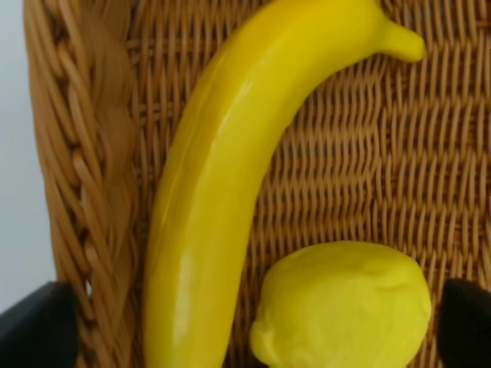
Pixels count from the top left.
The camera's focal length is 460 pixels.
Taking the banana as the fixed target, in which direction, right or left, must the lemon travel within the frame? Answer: left
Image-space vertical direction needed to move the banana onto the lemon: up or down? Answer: down
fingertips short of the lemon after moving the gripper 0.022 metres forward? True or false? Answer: true
